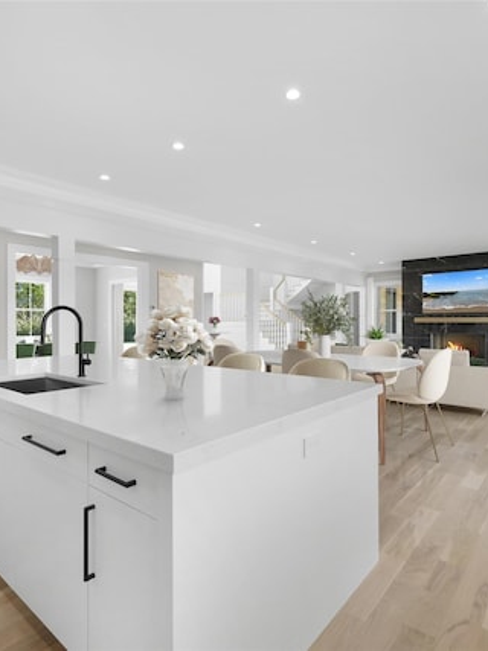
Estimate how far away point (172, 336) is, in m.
1.483
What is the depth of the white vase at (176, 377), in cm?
152.2
